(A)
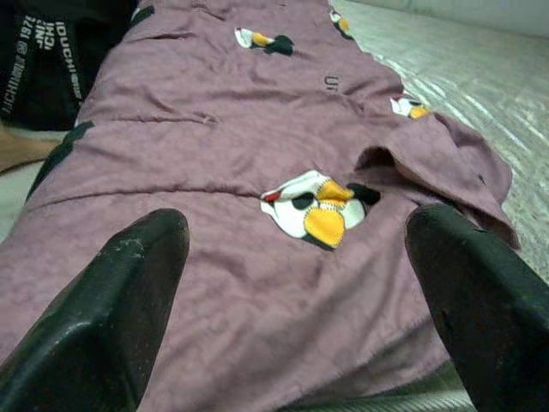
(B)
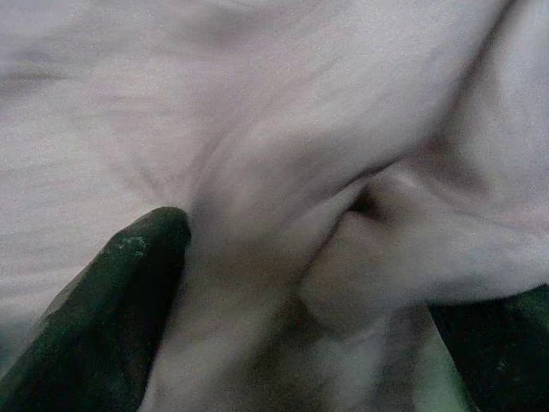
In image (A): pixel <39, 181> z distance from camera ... 35.3cm.
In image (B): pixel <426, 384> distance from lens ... 8.9cm.
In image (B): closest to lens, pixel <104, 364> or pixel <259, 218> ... Pixel <104, 364>.
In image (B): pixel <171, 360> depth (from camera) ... 8.2cm.
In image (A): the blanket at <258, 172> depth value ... 34.1cm.
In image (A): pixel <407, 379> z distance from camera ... 23.3cm.
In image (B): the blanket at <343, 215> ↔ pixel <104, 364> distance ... 5.4cm.
